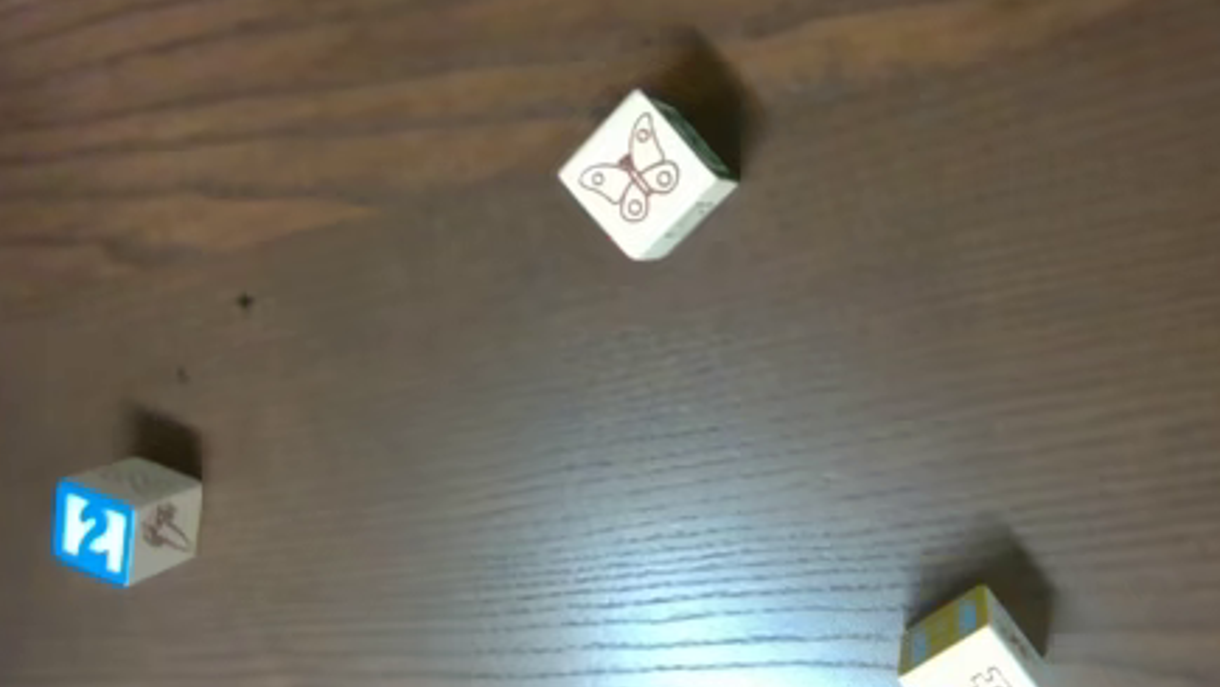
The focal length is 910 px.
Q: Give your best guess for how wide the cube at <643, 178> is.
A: 3 centimeters.
